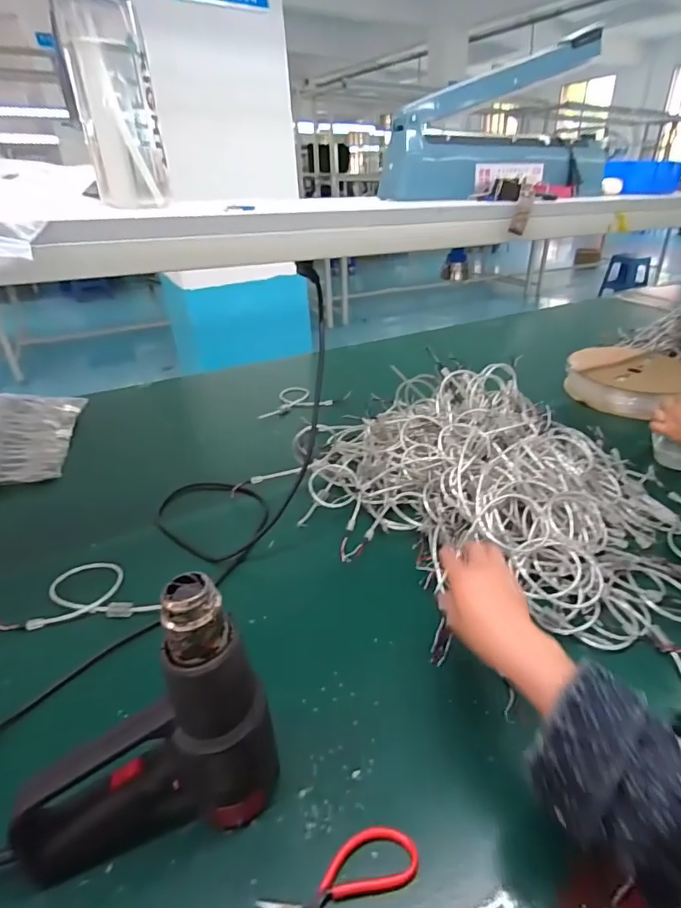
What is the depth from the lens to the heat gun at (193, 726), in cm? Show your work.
Opposite edges: (221, 595), (24, 872)
Physical size across the view ≈ 24.6 cm
Size in the image = √((221 − 24)² + (872 − 595)²) = 340 px
Focal length ≈ 470 px
Distance from the camera = focal length × physical size ÷ size in the image = 470 × 24.6 ÷ 340 = 34.0 cm
